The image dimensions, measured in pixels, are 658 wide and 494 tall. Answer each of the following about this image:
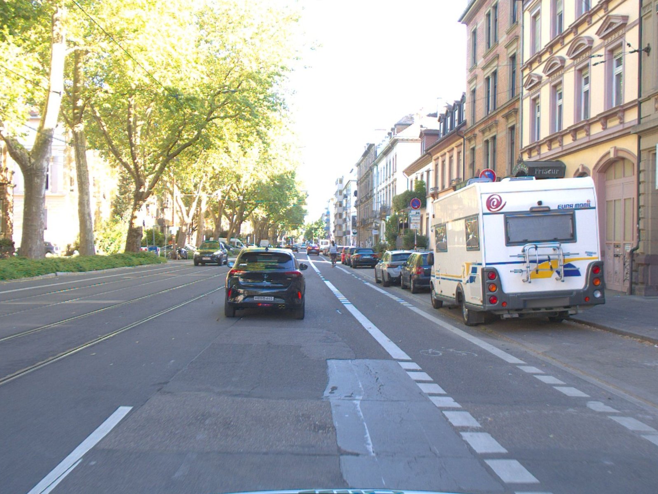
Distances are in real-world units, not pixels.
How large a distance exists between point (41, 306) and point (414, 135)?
57.1m

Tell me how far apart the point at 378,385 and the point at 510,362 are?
2.81 m

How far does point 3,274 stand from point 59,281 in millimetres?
2024

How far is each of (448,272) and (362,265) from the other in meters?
31.4

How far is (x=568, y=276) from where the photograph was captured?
12.5 m

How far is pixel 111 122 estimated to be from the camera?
5421 centimetres

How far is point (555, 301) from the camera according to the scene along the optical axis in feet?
39.3

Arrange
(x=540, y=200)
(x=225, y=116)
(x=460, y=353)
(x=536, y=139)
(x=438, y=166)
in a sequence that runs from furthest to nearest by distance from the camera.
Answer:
(x=438, y=166) → (x=225, y=116) → (x=536, y=139) → (x=540, y=200) → (x=460, y=353)

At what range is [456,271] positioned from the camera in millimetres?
14903

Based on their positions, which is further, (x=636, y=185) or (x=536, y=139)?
(x=536, y=139)

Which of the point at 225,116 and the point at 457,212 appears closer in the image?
the point at 457,212

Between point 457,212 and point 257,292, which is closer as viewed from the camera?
point 257,292

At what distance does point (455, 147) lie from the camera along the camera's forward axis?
43.7 m

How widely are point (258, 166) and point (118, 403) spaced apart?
68.4 metres

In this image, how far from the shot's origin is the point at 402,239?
5664cm

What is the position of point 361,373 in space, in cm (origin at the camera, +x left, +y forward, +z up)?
(-40, 825, -149)

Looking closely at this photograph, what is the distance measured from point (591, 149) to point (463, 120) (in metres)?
20.2

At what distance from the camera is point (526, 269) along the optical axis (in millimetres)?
12319

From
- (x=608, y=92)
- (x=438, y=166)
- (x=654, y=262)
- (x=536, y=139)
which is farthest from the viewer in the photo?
(x=438, y=166)

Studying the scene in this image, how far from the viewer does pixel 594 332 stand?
40.8 feet

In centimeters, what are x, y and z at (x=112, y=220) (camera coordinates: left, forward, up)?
(2287, 6976, 265)

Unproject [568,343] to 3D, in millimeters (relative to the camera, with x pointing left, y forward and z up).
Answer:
(-3971, 11110, -1535)

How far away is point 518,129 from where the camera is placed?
31.0 m
